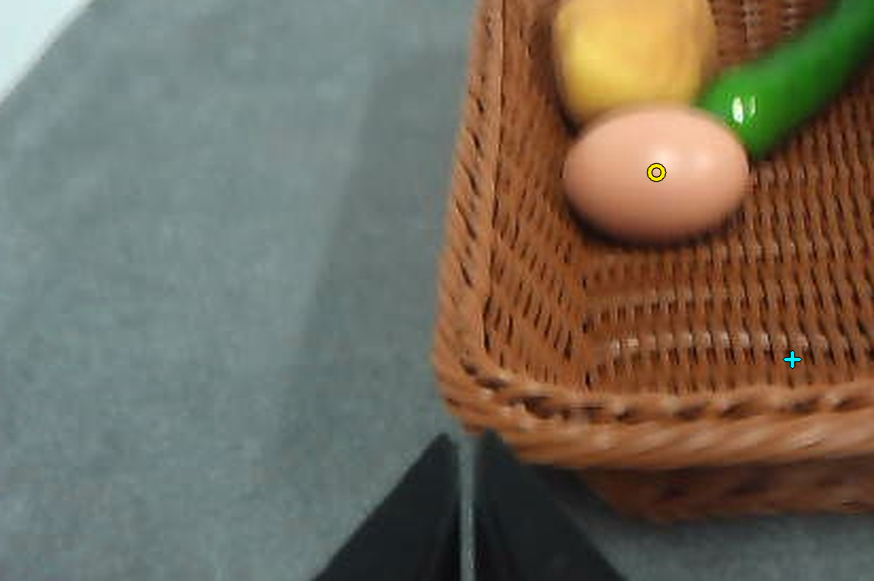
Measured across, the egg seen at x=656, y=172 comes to 5.9 centimeters.
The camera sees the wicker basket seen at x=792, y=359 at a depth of 27.5 centimeters.
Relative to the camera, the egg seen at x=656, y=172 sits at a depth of 30.1 centimeters.
